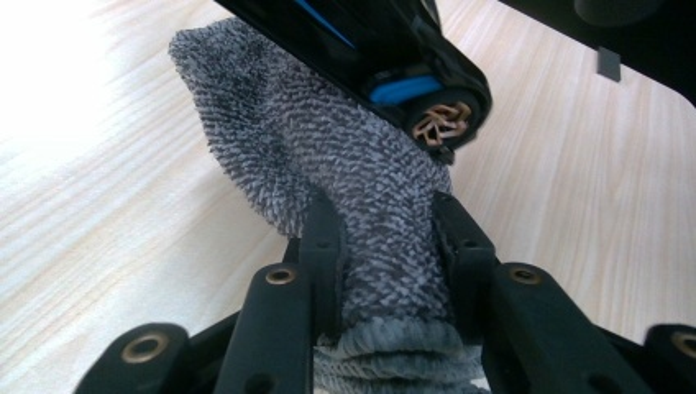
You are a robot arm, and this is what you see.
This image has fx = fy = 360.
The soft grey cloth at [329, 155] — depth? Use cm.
Its depth is about 9.9 cm.

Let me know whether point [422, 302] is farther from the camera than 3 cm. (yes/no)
Yes

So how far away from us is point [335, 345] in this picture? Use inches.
3.2 in or so.

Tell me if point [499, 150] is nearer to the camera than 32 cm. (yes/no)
Yes

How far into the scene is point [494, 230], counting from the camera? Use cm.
It's about 19.8 cm away.

